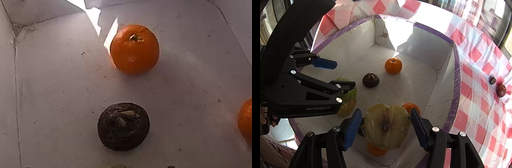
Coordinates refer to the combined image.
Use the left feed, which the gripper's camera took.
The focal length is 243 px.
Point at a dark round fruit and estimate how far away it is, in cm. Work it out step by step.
Pixel: (123, 126)
Edges: (97, 127), (149, 127)
Size in the image = 149 - 97 = 52 px
Physical size ≈ 4.1 cm
Depth = focal length · physical size / size in the image = 243 · 4.1 / 52 = 19.2 cm
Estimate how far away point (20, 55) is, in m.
0.243
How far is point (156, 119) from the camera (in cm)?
20.5
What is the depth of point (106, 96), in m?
0.218
